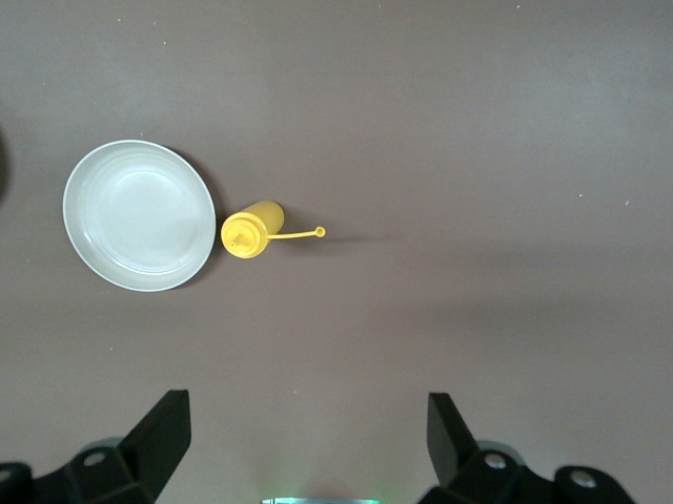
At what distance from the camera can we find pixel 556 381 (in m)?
0.603

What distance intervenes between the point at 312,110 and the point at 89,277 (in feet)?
1.270

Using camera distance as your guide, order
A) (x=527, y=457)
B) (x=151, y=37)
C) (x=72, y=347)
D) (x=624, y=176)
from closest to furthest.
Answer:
(x=151, y=37) → (x=624, y=176) → (x=72, y=347) → (x=527, y=457)

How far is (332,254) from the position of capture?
1.827 ft

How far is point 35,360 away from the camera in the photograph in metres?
0.599

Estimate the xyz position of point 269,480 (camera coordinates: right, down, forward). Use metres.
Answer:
(-0.111, 0.365, 0.649)

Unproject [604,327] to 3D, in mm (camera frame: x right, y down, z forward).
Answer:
(383, 106, 582)

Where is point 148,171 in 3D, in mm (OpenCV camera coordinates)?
(-247, -107, 525)

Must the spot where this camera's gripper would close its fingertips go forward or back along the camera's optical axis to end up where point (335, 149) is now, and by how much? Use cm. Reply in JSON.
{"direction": "forward", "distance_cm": 36.1}

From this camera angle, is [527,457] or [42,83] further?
[527,457]

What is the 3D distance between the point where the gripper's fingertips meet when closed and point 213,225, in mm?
406

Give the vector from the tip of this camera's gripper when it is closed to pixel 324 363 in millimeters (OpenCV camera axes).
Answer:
(-11, 102, 434)

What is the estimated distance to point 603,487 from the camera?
9.2 centimetres

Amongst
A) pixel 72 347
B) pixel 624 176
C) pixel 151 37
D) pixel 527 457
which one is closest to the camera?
pixel 151 37

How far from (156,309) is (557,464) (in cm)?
66.2

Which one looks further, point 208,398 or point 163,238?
point 208,398

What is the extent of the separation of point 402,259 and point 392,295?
53 millimetres

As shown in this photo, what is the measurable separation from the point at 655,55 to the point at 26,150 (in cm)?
80.8

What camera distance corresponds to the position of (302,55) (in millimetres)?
499

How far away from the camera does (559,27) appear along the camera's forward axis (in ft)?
1.611

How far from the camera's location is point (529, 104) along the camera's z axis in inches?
20.15

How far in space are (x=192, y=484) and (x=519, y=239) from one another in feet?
2.066

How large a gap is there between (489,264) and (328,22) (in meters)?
0.375

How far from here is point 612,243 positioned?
0.553m

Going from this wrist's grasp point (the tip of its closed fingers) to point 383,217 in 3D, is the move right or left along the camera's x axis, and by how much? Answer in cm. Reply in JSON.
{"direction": "right", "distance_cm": 7.0}

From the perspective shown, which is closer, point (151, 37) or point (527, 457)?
point (151, 37)

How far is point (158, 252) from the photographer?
55.1 centimetres
